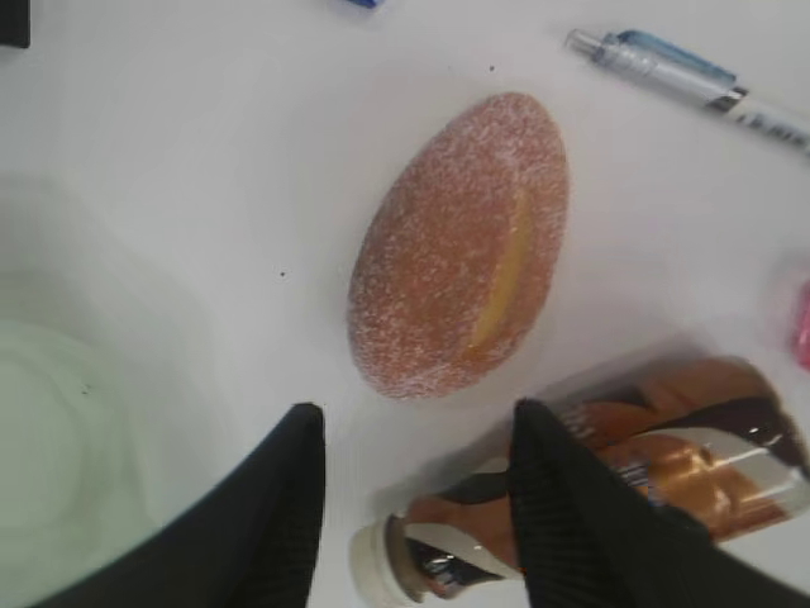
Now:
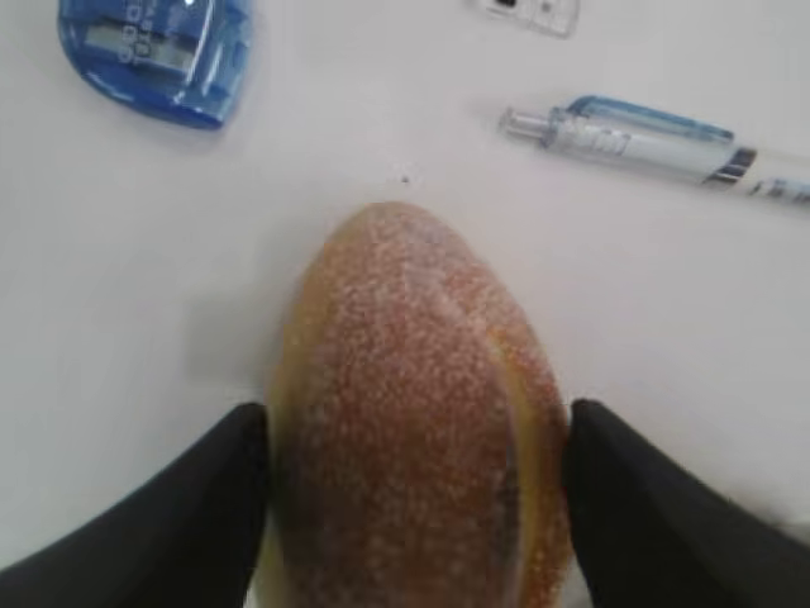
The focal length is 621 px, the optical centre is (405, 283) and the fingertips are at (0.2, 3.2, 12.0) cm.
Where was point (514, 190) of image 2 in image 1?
[567, 88]
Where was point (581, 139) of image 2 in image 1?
[621, 59]
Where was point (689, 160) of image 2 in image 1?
[696, 88]
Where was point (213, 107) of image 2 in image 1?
out of view
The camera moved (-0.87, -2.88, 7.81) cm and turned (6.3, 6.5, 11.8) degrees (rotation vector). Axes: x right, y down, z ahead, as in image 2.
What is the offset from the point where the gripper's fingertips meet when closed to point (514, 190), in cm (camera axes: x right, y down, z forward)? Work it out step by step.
In image 1: (567, 88)
Lens distortion: small
Corrected for the turn = (567, 88) rotated by (-6.3, -6.5, -11.8) degrees = (456, 143)
Disparity in x = 456 − 514 = -58 px
Pixels from centre = 456 − 405 = 51 px
Depth = (focal length × move right − pixels from centre × move ahead) ÷ disparity = (621 × (-0.87) − 51 × 7.81) ÷ (-58) = (-540.27 − 398.31) ÷ (-58) = -938.58 ÷ (-58) = 16.2 cm
Right of the camera = (x − centre x) × depth ÷ focal length = (514 − 405) × 16.2 ÷ 621 = 2.8 cm
Down from the camera = (y − centre y) × depth ÷ focal length = (190 − 283) × 16.2 ÷ 621 = -2.4 cm
From the fingertips = (right, down, depth) − fingertips = (2.8, -2.4, 16.2) − (0.2, 3.2, 12.0) = (2.6, -5.6, 4.2) cm
Between the fingers? no
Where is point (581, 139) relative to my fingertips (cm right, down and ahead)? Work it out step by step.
In image 1: (621, 59)
Lens distortion: small
Corrected for the turn = (621, 59) rotated by (-6.3, -6.5, -11.8) degrees = (499, 109)
Disparity in x = 499 − 581 = -82 px
Pixels from centre = 499 − 405 = 94 px
Depth = (focal length × move right − pixels from centre × move ahead) ÷ disparity = (621 × (-0.87) − 94 × 7.81) ÷ (-82) = (-540.27 − 734.14) ÷ (-82) = -1274.41 ÷ (-82) = 15.5 cm
Right of the camera = (x − centre x) × depth ÷ focal length = (581 − 405) × 15.5 ÷ 621 = 4.4 cm
Down from the camera = (y − centre y) × depth ÷ focal length = (139 − 283) × 15.5 ÷ 621 = -3.6 cm
From the fingertips = (right, down, depth) − fingertips = (4.4, -3.6, 15.5) − (0.2, 3.2, 12.0) = (4.2, -6.8, 3.5) cm
Between the fingers? no
